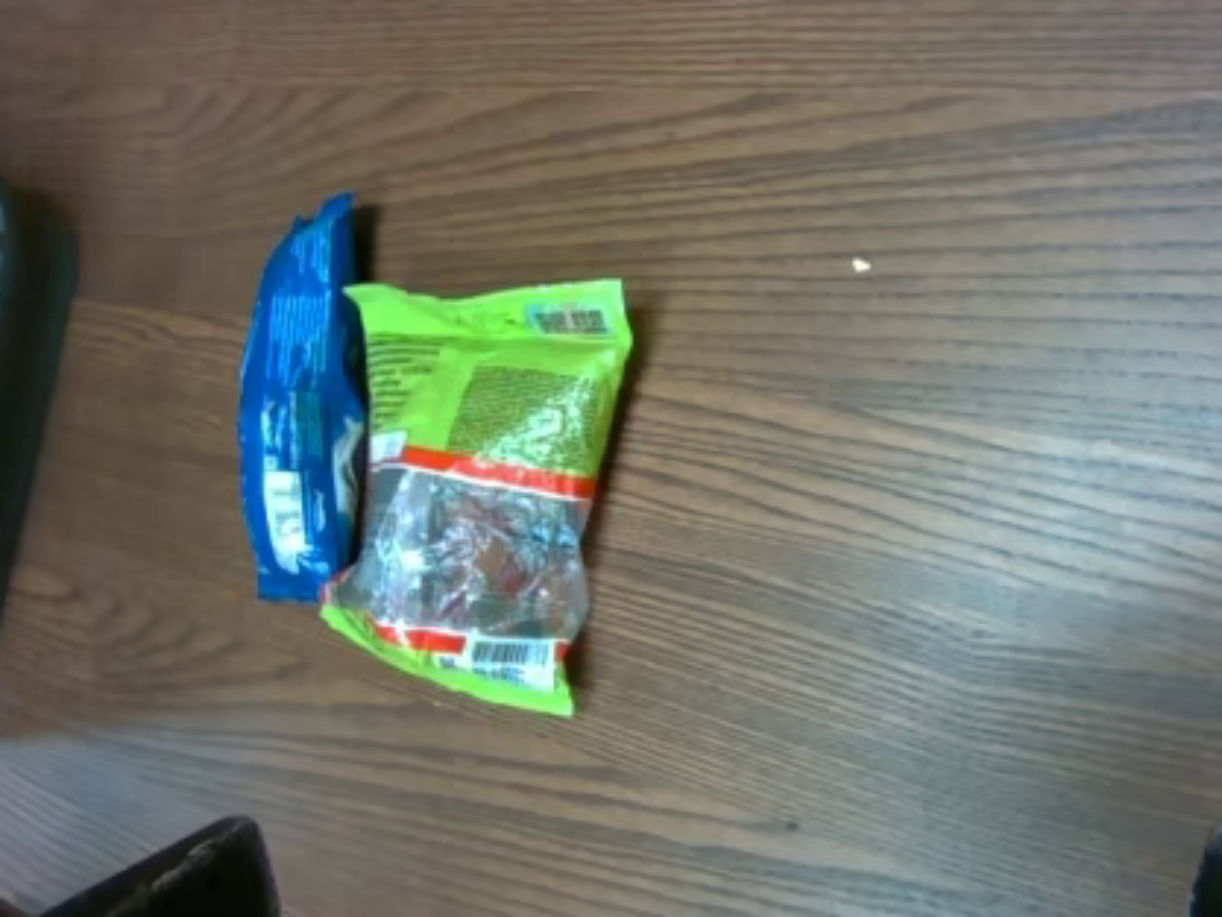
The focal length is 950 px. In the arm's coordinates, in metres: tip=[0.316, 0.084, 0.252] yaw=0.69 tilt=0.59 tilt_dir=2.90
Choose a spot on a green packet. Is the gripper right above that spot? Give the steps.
Green packet: pixel (496, 367)
Spot straight below the gripper: (1004, 645)
Error right in the image ~ -0.199 m
Error up in the image ~ 0.109 m
Image right, in the arm's axes = (cos(yaw), sin(yaw)) = (cos(0.69), sin(0.69)) = (0.771, 0.637)
Image up, in the arm's axes = (-sin(yaw), cos(yaw)) = (-0.637, 0.771)
Move = error right * image right + error up * image up = -0.199 * (0.771, 0.637) + 0.109 * (-0.637, 0.771) = (-0.223, -0.043) m
Goal = tip + move = (0.316, 0.084) + (-0.223, -0.043) = (0.093, 0.041) m
Length of the move = sqrt((-0.223)**2 + (-0.043)**2) = 0.227 m
Lined up (within 0.02 m)? 0.227 >= 0.02, so no
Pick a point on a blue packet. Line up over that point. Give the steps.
Blue packet: pixel (303, 364)
Spot straight below the gripper: (1004, 645)
Error right in the image ~ -0.300 m
Error up in the image ~ 0.116 m
Image right, in the arm's axes = (cos(yaw), sin(yaw)) = (cos(0.69), sin(0.69)) = (0.771, 0.637)
Image up, in the arm's axes = (-sin(yaw), cos(yaw)) = (-0.637, 0.771)
Move = error right * image right + error up * image up = -0.300 * (0.771, 0.637) + 0.116 * (-0.637, 0.771) = (-0.305, -0.102) m
Goal = tip + move = (0.316, 0.084) + (-0.305, -0.102) = (0.011, -0.018) m
Length of the move = sqrt((-0.305)**2 + (-0.102)**2) = 0.322 m
Lined up to begin with (within 0.02 m)? 0.322 >= 0.02, so no
